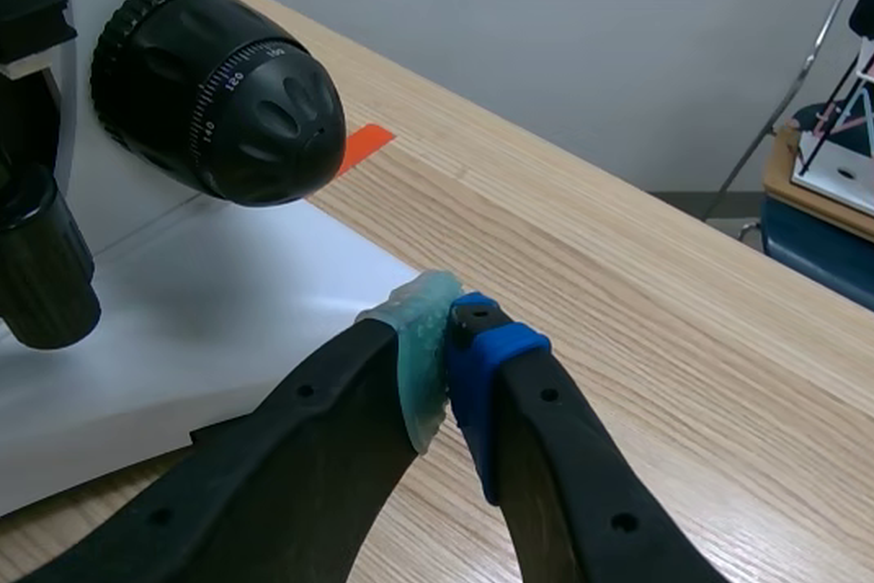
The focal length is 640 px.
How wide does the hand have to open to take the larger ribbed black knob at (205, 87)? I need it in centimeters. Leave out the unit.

7.0

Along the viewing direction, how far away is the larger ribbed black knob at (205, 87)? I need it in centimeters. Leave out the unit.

16.4

